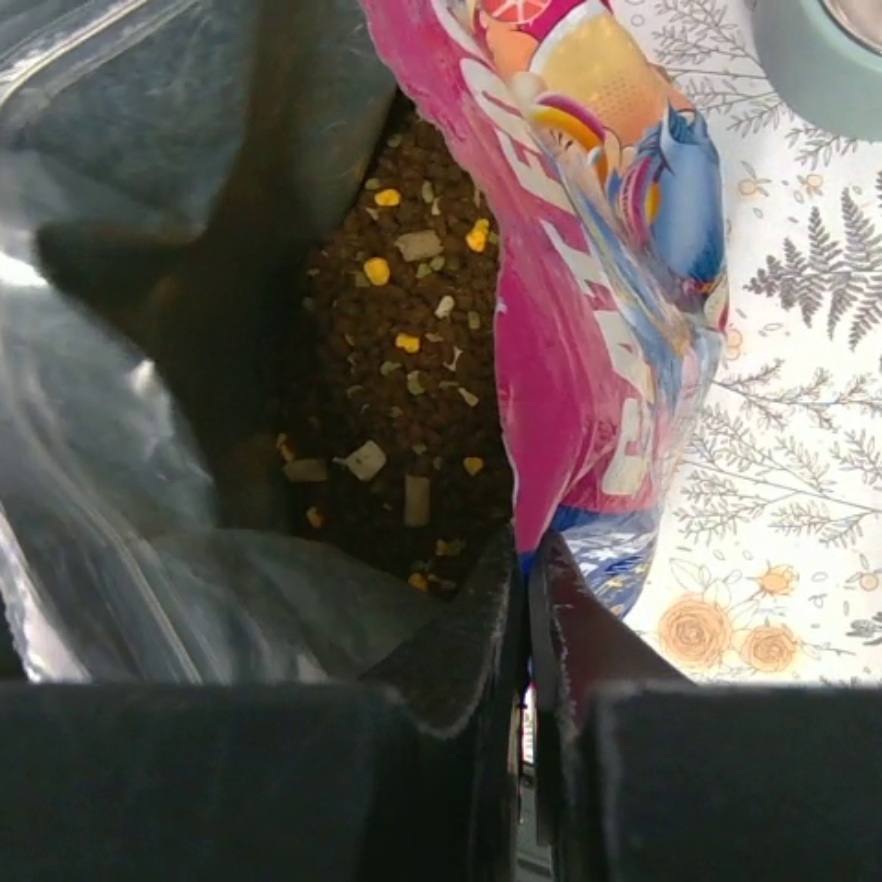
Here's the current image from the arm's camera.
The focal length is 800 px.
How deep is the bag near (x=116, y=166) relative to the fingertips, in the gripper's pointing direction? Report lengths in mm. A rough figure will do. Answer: Approximately 87 mm
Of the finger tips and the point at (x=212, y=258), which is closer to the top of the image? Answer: The point at (x=212, y=258)
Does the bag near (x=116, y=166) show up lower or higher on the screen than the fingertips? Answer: Higher
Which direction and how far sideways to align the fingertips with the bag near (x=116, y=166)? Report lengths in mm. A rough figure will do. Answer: 97 mm left
